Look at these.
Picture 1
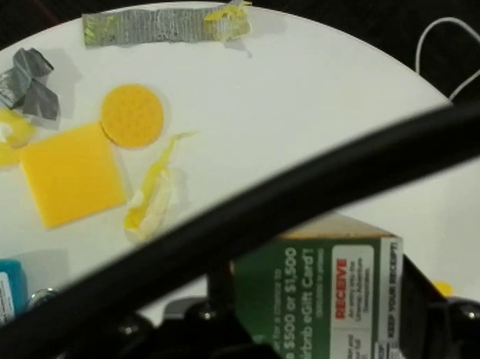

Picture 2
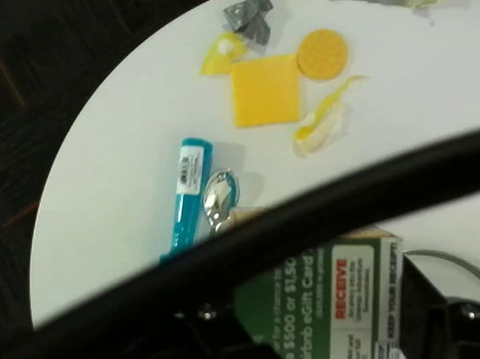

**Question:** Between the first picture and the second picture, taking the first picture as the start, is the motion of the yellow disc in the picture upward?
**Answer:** yes

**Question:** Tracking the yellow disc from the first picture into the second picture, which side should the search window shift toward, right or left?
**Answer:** right

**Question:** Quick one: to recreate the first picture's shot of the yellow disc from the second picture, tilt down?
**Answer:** no

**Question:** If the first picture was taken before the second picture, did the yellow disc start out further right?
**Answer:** no

